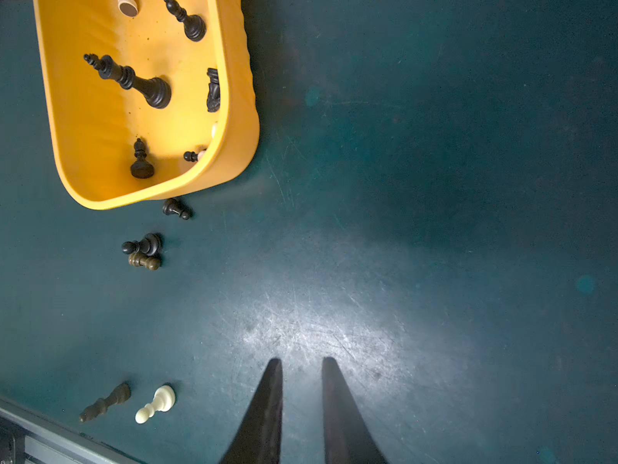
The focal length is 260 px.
In the gripper frame, what's the up/down move from the current aim to the shallow yellow plastic storage box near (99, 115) in meters? Leave out the unit. Use signs: + is down.

-0.068

is the shallow yellow plastic storage box left of the jaws

Yes.

Forward distance along the tool axis, fingertips to the shallow yellow plastic storage box in meters? Leave out the unit.

0.194

